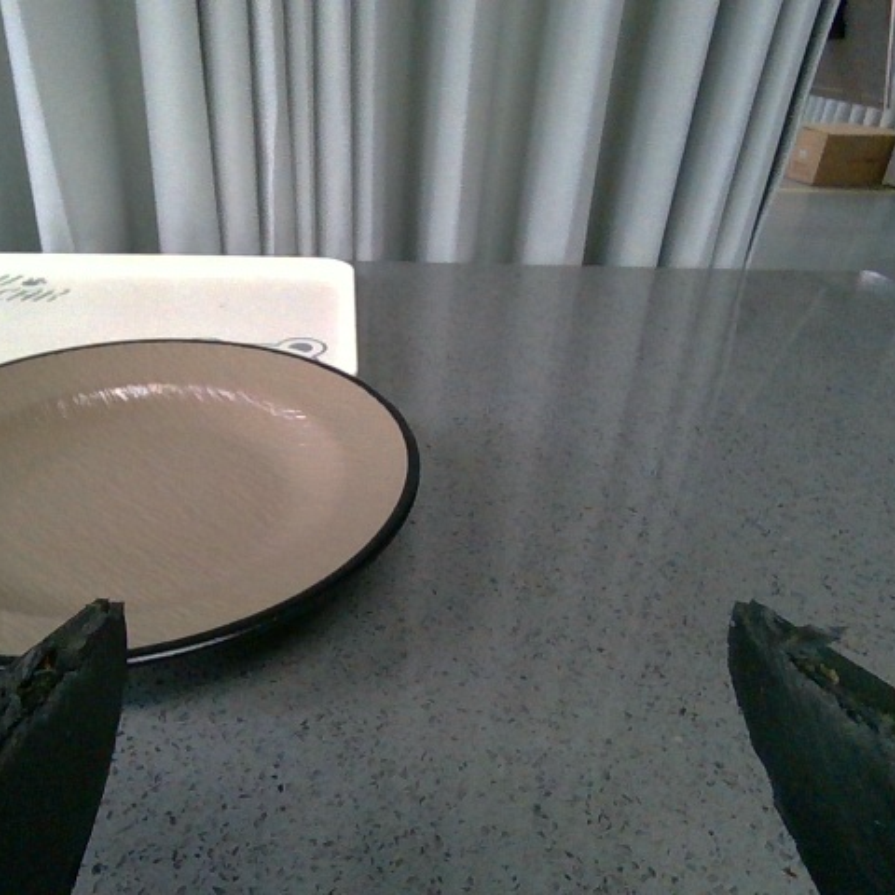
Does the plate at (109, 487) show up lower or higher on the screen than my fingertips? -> higher
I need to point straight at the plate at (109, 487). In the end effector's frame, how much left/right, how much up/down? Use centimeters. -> left: 11.3 cm, then down: 10.3 cm
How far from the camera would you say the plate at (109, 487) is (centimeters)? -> 32.2 cm
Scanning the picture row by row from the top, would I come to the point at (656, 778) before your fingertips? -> no
